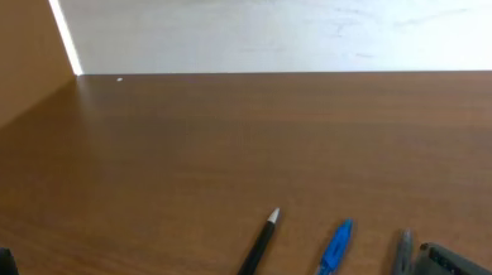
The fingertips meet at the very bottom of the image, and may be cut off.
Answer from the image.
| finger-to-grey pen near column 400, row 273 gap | 23.5 cm |
